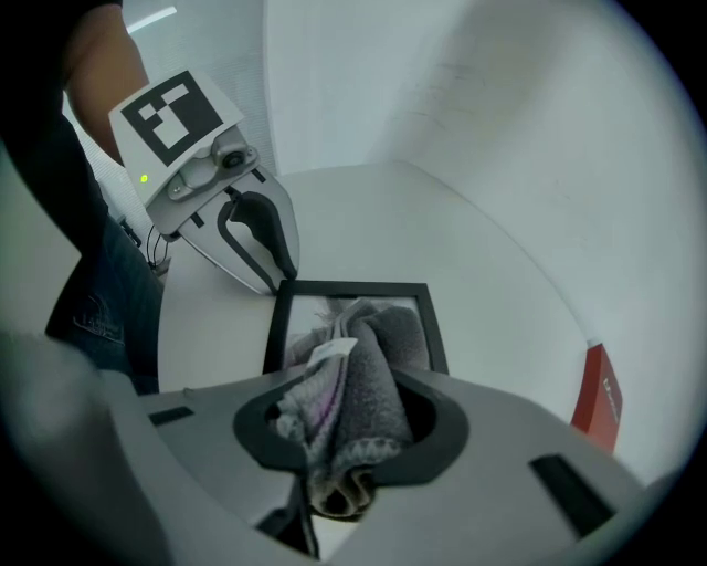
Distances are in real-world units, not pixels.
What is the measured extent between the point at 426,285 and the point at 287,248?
0.152m

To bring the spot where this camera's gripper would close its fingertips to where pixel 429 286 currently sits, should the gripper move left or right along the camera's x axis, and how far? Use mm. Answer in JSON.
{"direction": "right", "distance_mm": 95}

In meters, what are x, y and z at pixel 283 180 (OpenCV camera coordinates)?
(-0.157, -0.215, 0.320)

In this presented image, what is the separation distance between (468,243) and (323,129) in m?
0.825

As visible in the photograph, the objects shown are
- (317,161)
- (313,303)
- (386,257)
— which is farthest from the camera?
(317,161)

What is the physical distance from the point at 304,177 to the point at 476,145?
39.7 centimetres

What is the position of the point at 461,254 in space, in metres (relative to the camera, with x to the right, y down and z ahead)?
(0.160, -0.036, 0.226)

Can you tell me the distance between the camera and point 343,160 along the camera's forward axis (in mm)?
685

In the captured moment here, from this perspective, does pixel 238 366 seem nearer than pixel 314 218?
Yes

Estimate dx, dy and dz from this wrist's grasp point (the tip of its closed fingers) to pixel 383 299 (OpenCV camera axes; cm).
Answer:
(3.6, -3.3, 5.8)

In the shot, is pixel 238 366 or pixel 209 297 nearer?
pixel 238 366

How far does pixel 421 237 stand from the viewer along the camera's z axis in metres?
0.239

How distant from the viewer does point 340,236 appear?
0.223 m

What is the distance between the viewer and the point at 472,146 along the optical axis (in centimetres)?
27.2

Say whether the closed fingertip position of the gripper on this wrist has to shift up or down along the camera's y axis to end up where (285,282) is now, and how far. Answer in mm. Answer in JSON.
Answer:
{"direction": "up", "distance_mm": 49}

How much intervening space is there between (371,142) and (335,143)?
0.773ft

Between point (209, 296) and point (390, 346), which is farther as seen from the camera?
point (209, 296)

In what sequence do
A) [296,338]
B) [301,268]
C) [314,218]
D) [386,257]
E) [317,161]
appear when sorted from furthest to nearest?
[317,161] > [314,218] > [386,257] > [301,268] > [296,338]

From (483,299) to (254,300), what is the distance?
0.271 m

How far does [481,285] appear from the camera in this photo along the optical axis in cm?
19.6

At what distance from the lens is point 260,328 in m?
0.141

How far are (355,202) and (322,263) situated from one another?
5.79 inches

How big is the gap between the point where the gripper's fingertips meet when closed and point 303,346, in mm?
45

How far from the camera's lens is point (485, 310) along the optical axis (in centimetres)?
17.5

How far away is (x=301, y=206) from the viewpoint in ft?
0.854

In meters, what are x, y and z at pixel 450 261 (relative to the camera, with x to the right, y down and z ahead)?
(0.134, -0.024, 0.215)

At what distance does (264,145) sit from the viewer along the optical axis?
91.3cm
